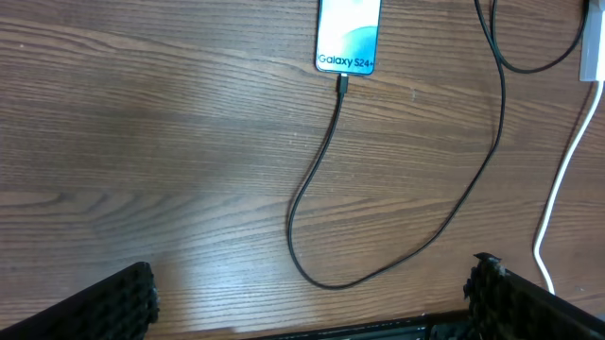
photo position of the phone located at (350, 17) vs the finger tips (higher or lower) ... higher
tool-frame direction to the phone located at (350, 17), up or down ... up
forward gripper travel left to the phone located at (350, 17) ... 32.3 centimetres
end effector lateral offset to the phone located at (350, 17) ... right 5.4 centimetres
